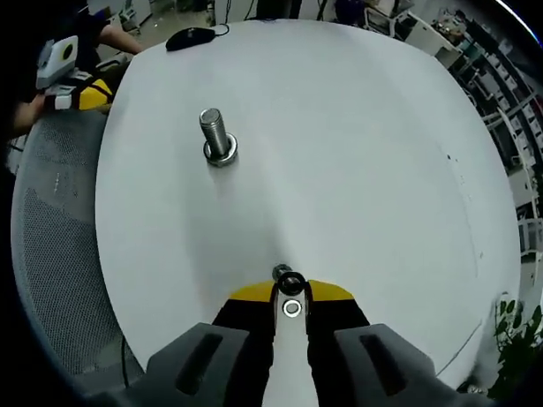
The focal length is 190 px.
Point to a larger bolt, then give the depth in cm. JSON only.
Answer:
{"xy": [216, 137], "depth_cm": 14.5}

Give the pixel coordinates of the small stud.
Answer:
(283, 276)

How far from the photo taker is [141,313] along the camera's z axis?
0.143 m

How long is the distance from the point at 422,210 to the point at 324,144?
16.2 centimetres

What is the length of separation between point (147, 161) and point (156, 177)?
0.100 ft

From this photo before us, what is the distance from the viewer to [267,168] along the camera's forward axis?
0.190 m

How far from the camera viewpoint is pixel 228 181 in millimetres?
185

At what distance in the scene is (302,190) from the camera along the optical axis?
187 millimetres

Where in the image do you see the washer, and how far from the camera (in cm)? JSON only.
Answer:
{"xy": [292, 309], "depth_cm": 15.8}

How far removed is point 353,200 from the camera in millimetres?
187

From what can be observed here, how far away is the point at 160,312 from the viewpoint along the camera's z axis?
0.147 metres

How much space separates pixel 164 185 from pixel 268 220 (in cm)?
12.0

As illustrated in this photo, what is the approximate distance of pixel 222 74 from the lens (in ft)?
0.741

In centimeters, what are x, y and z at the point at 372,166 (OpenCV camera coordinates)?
(12.1, -4.5, 19.9)

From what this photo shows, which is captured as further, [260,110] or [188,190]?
[260,110]

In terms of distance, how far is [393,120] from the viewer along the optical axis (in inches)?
8.81

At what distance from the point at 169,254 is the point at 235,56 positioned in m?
0.314

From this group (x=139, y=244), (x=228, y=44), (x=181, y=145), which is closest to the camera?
(x=139, y=244)

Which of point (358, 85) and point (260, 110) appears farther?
point (358, 85)

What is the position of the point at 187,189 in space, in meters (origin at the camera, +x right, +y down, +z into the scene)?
(-0.088, -0.014, 0.180)
